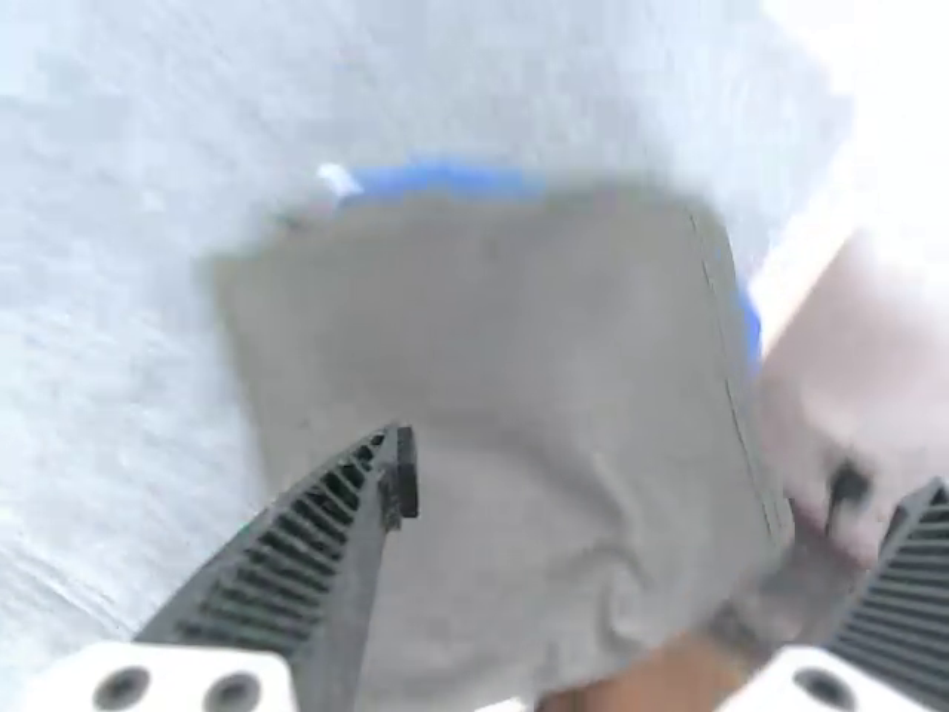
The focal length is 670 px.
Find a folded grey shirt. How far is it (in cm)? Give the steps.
Location: (503, 430)
Edge pixels: (452, 192), (572, 683)
Size in the image = √((572 - 452)² + (683 - 192)²) = 505 px
Real size ≈ 22.1 cm
Depth = focal length × real size / size in the image = 670 × 22.1 / 505 = 29.3 cm
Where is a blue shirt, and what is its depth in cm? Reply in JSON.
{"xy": [430, 180], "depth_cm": 30.3}
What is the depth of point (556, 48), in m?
0.310
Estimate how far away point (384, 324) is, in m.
0.303
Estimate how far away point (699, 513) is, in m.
0.303
